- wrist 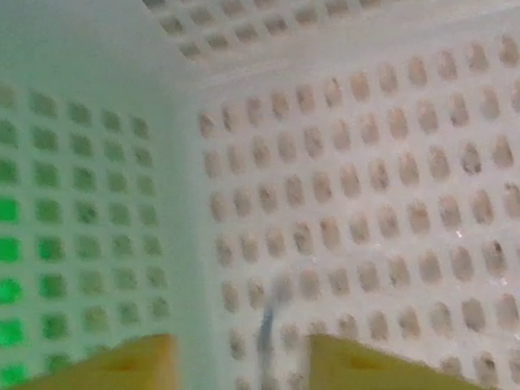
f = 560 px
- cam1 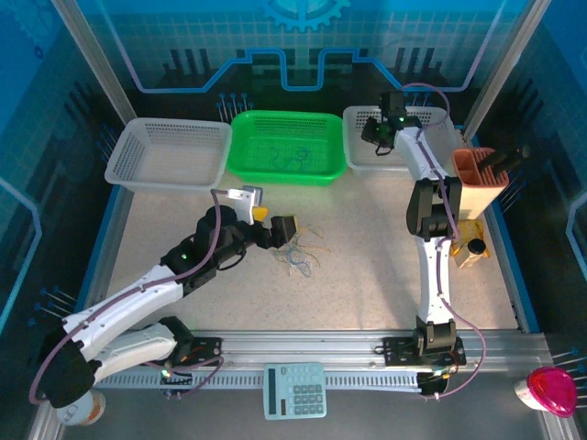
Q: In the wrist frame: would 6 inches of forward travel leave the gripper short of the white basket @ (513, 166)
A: no
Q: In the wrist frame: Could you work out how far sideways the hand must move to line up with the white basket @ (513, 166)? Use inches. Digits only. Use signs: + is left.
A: -3.3
